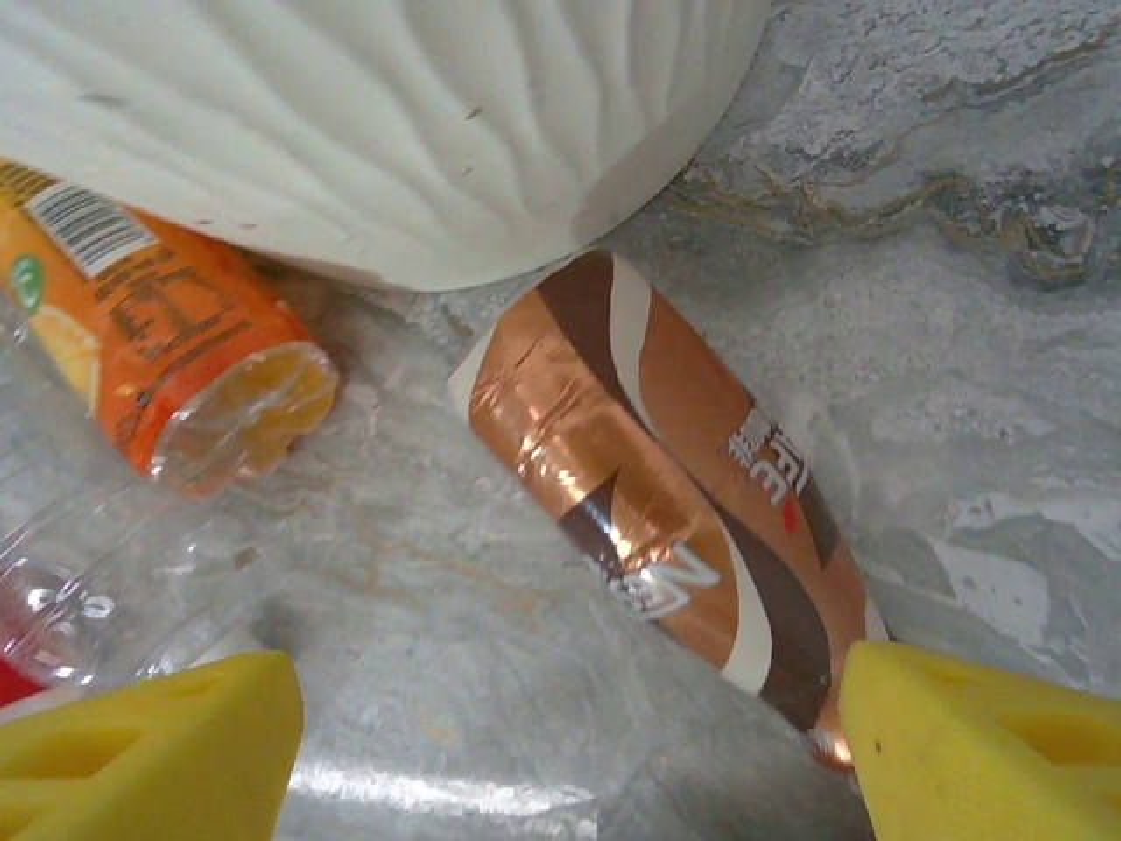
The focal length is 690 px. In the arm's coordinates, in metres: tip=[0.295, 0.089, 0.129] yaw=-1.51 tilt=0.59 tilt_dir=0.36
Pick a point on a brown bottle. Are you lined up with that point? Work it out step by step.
Brown bottle: pixel (675, 508)
Going straight down, the gripper lands at: (624, 607)
Offset right in the image ≈ 0.012 m
Offset up in the image ≈ 0.022 m
Image right, in the arm's axes = (cos(yaw), sin(yaw)) = (cos(-1.51), sin(-1.51)) = (0.061, -0.998)
Image up, in the arm's axes = (-sin(yaw), cos(yaw)) = (0.998, 0.061)
Move = offset right × image right + offset up × image up = 0.012 × (0.061, -0.998) + 0.022 × (0.998, 0.061) = (0.023, -0.011) m
Target = tip + move = (0.295, 0.089) + (0.023, -0.011) = (0.318, 0.078) m
Distance to move = √(0.023² + (-0.011)²) = 0.025 m
Lined up (within 0.02 m)? 0.025 ≥ 0.02, so no
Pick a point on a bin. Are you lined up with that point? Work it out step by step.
Bin: pixel (405, 123)
Going straight down, the gripper lands at: (624, 607)
Offset right in the image ≈ -0.026 m
Offset up in the image ≈ 0.087 m
Image right, in the arm's axes = (cos(yaw), sin(yaw)) = (cos(-1.51), sin(-1.51)) = (0.061, -0.998)
Image up, in the arm's axes = (-sin(yaw), cos(yaw)) = (0.998, 0.061)
Move = offset right × image right + offset up × image up = -0.026 × (0.061, -0.998) + 0.087 × (0.998, 0.061) = (0.085, 0.031) m
Target = tip + move = (0.295, 0.089) + (0.085, 0.031) = (0.380, 0.120) m
Distance to move = √(0.085² + 0.031²) = 0.090 m
Lined up (within 0.02 m)? 0.090 ≥ 0.02, so no
